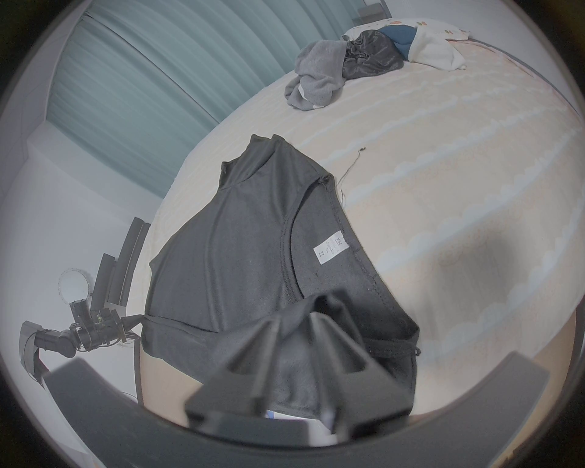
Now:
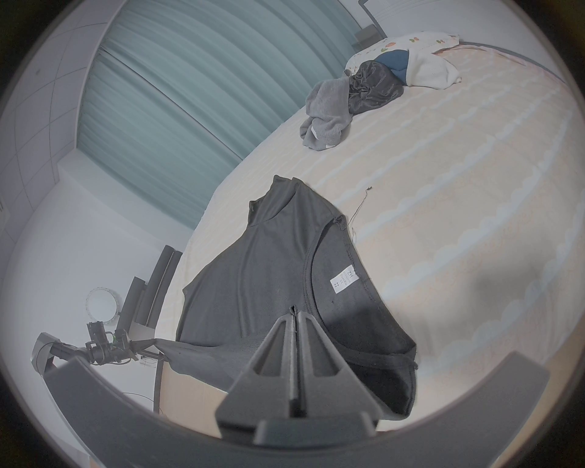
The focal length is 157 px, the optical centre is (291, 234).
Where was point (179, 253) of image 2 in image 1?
[148, 225]
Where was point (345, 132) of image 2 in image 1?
[337, 95]
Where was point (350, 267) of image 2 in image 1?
[338, 233]
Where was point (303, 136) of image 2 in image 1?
[287, 96]
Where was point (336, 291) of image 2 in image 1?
[321, 261]
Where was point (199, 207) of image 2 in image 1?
[170, 175]
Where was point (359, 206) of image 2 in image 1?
[350, 167]
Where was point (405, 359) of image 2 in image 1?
[407, 345]
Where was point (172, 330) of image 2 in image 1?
[141, 307]
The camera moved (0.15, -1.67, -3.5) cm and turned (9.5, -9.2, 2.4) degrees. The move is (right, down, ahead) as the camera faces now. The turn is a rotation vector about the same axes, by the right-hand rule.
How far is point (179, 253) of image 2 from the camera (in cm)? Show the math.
Match in image 1: (148, 225)
Lens distortion: too large to triangulate
Depth by eye ≈ 211.3 cm
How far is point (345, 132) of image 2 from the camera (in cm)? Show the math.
Match in image 1: (337, 95)
Lens distortion: too large to triangulate
Depth by eye ≈ 33.9 cm
